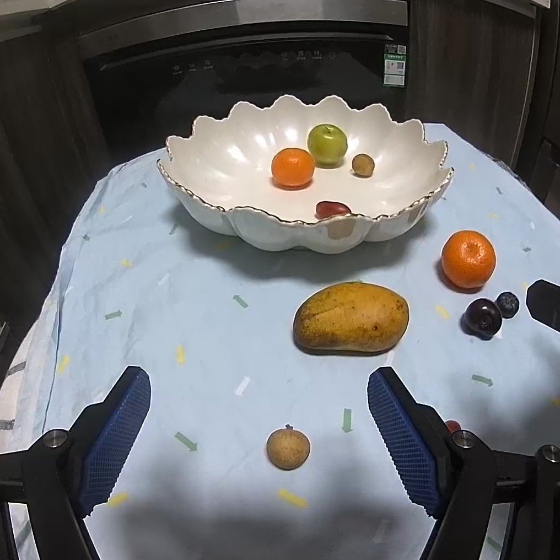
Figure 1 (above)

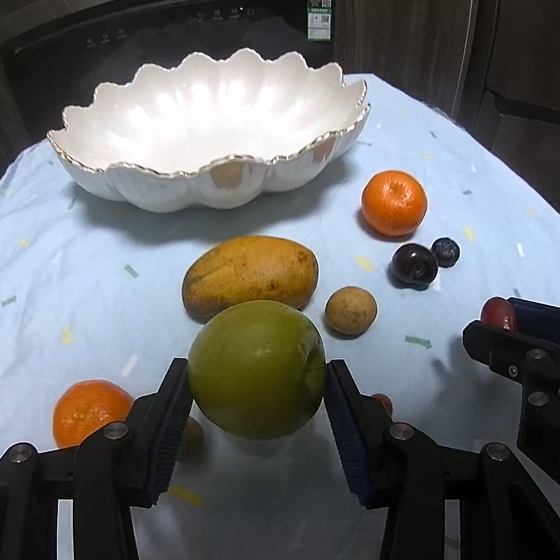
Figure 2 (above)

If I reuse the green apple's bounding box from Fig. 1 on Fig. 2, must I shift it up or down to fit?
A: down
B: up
A: down
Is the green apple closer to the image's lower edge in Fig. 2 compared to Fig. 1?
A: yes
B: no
A: yes
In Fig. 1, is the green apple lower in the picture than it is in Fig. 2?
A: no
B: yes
A: no
